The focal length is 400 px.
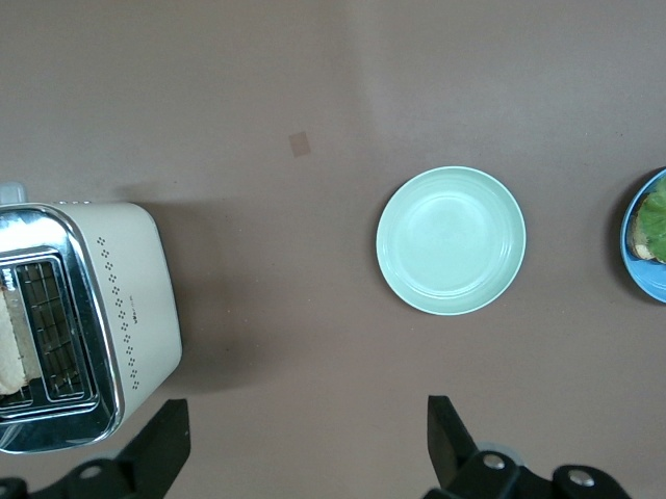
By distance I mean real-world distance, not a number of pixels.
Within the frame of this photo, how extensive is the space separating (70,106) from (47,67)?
5.6 cm

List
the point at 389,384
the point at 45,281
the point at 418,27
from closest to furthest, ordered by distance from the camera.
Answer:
1. the point at 45,281
2. the point at 418,27
3. the point at 389,384

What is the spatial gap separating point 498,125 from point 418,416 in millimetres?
428

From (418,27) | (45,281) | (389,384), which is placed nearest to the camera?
(45,281)

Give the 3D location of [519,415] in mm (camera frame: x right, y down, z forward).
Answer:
(272, 240, 594)

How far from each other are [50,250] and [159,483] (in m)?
0.338

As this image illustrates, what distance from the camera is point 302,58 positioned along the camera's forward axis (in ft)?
1.726

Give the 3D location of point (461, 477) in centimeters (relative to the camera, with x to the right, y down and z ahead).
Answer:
(3.1, 5.6, 10.0)

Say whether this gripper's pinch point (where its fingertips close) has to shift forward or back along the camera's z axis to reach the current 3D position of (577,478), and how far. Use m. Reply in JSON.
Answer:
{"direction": "back", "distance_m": 0.069}

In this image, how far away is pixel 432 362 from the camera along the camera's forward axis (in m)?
0.583

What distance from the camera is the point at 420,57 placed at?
526 mm

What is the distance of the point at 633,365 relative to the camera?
0.583m

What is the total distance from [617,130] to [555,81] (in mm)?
108

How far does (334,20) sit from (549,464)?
0.707m

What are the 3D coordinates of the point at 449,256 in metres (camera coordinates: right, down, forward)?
(0.155, 0.003, 0.554)

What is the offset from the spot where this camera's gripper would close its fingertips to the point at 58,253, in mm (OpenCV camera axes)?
(-251, -63, 213)

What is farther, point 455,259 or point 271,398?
point 271,398

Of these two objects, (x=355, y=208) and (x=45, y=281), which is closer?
(x=45, y=281)

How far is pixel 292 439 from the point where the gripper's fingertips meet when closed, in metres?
0.490

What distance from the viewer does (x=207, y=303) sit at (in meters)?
0.571

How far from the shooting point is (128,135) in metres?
0.540

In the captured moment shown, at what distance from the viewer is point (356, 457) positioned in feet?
1.983

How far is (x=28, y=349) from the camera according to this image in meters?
0.390

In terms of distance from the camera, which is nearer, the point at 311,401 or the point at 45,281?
the point at 45,281

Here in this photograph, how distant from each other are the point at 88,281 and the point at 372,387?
0.392 metres

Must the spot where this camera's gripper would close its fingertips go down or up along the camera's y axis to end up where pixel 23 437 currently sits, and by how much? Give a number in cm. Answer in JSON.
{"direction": "down", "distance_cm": 12.2}

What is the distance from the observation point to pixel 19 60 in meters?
0.527
